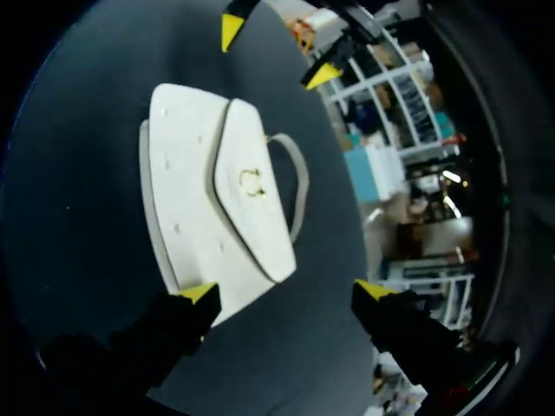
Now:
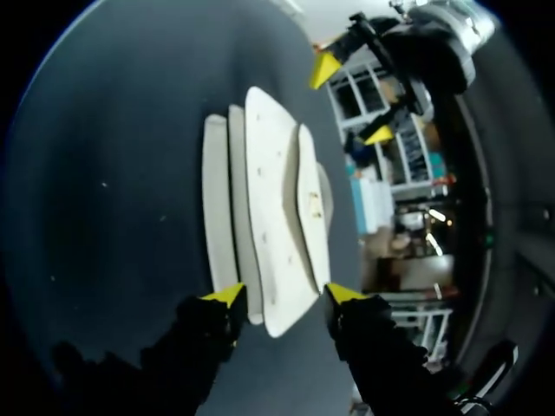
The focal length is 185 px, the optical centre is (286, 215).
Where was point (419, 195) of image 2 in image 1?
[430, 157]
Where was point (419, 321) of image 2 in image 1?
[442, 287]
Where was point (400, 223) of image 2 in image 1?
[416, 187]
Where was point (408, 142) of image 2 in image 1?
[411, 104]
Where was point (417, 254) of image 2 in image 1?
[436, 218]
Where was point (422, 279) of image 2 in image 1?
[444, 243]
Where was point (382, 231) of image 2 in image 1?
[399, 197]
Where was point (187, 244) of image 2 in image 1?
[137, 243]
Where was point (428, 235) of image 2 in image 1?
[446, 197]
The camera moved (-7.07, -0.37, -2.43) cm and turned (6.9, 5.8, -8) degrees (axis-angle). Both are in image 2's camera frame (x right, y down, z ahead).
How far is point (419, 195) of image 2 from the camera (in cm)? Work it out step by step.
Same point in image 1: (430, 157)
Lens distortion: too large to triangulate
Estimated depth ~ 240.4 cm
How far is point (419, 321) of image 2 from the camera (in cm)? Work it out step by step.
Same point in image 1: (442, 287)
Lens distortion: too large to triangulate
Estimated depth ~ 218.5 cm
